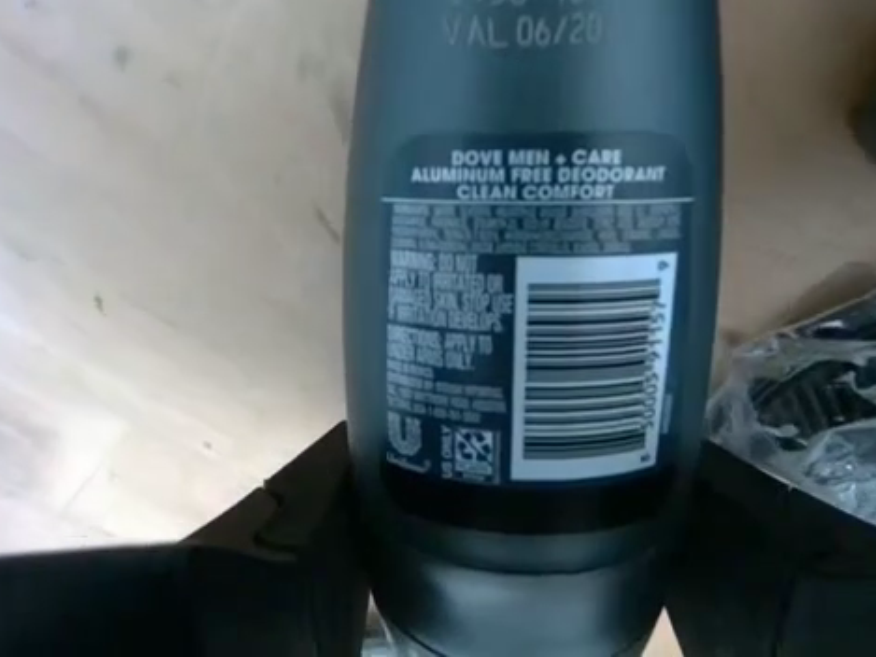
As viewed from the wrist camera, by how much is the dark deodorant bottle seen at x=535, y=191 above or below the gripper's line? Up 4.8 centimetres
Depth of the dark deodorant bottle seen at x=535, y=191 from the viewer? 5.8 centimetres
